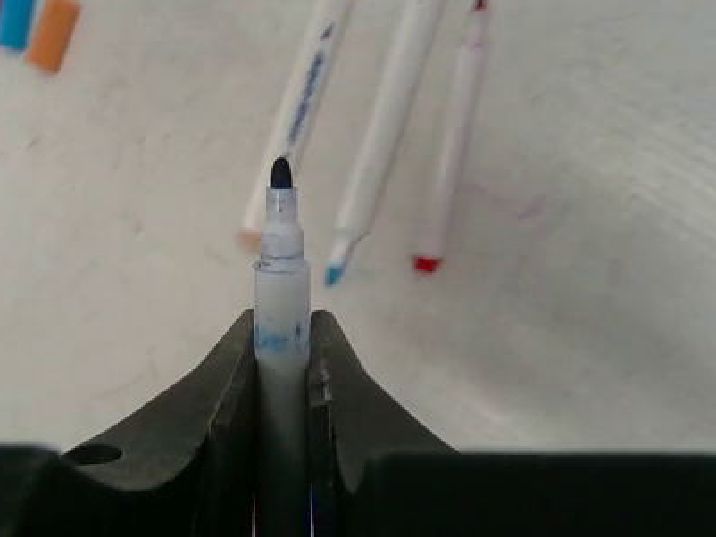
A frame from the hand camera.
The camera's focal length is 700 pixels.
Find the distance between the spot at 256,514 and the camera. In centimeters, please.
12.3 cm
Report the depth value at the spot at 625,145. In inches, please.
8.2 in
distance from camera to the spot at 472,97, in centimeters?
22.3 cm
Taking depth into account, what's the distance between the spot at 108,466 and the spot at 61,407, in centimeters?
24.4 cm
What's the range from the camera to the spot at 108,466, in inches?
2.8 in
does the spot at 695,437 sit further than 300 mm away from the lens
no
